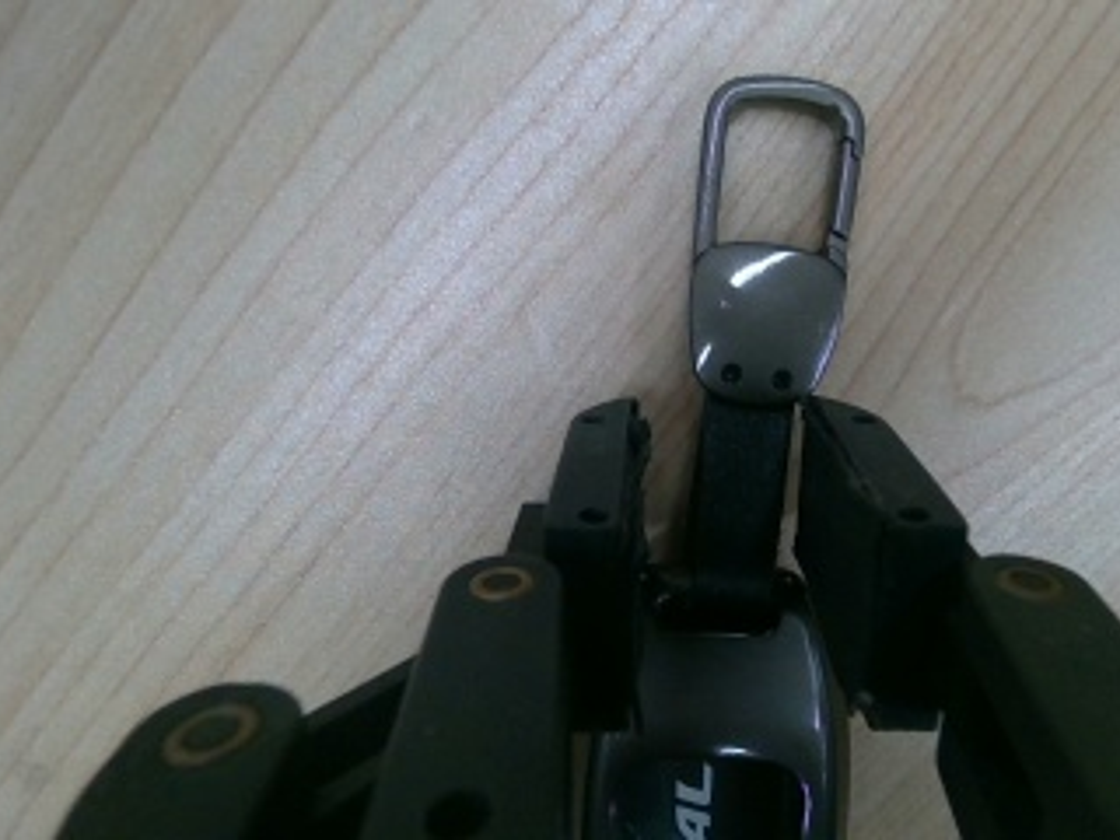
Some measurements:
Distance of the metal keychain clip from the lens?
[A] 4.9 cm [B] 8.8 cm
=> B
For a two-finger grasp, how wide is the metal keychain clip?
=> 2.0 cm
